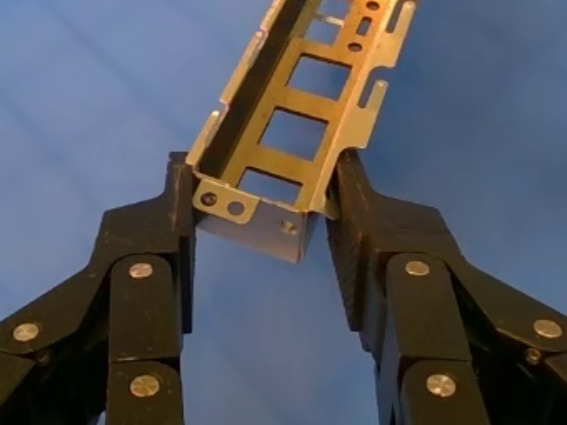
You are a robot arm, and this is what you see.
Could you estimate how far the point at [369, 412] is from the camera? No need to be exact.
16 cm
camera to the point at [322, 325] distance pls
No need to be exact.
17 cm
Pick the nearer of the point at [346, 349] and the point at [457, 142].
the point at [346, 349]
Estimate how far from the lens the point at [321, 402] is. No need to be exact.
16 cm
